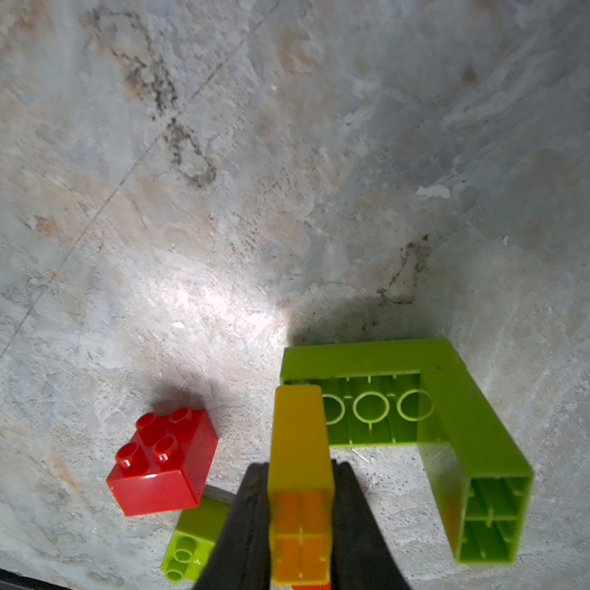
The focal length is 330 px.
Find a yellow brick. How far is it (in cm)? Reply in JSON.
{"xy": [300, 461], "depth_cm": 8.0}
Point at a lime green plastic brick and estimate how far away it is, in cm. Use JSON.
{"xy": [401, 392], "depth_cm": 11.4}
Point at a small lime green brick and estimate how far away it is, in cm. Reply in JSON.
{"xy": [201, 521], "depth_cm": 16.4}
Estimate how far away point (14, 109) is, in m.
0.108
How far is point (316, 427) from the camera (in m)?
0.090
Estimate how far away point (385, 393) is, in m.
0.114
